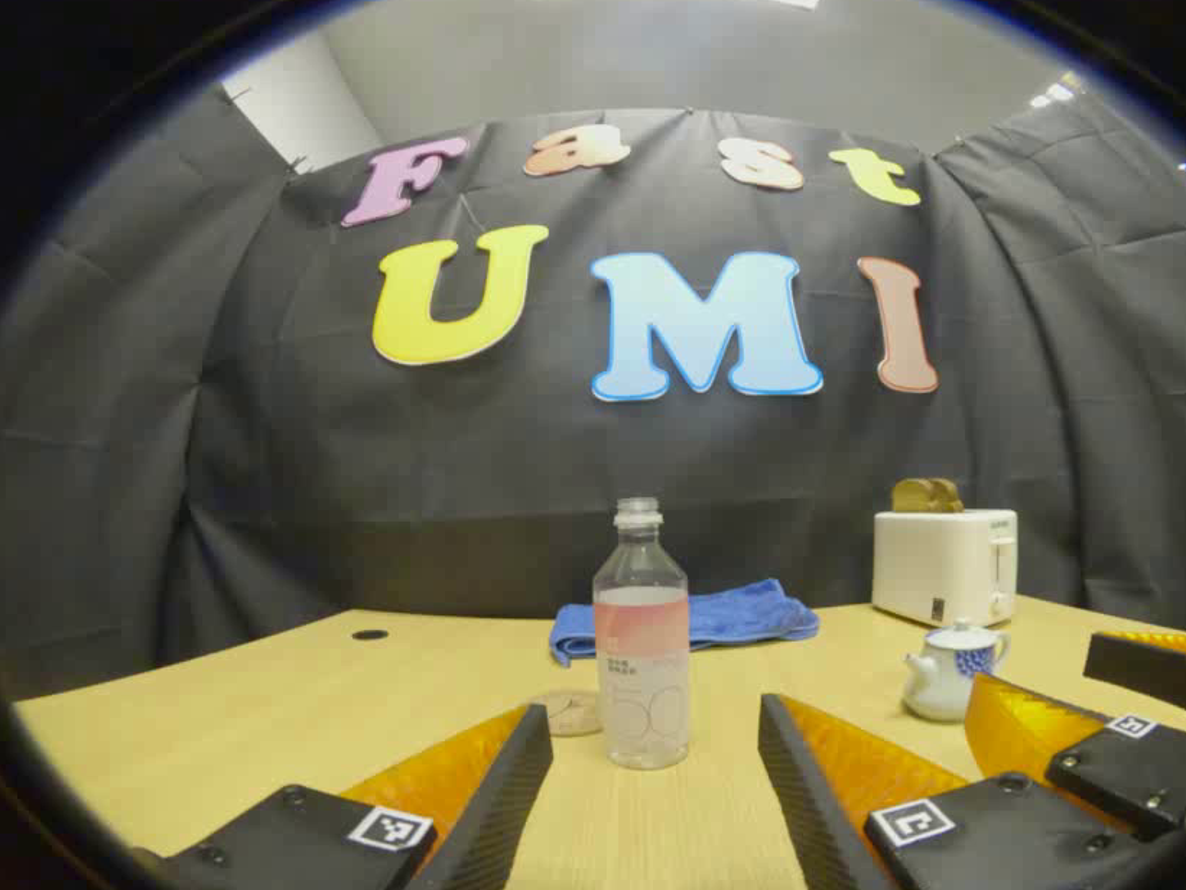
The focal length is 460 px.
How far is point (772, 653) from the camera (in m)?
0.538
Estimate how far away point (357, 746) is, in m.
0.292
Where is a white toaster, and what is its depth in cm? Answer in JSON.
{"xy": [946, 554], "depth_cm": 52.0}
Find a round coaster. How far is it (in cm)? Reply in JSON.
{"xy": [574, 720], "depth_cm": 37.5}
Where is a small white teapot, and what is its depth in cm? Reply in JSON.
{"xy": [965, 652], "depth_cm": 27.7}
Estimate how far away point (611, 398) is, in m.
0.747
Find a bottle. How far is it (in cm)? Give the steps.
Pixel: (637, 590)
Opposite edges: (594, 632), (688, 632)
Apparent size = 688 - 594 = 94 px
Physical size ≈ 6.2 cm
Depth = focal length × physical size / apparent size = 460 × 6.2 / 94 = 30.3 cm
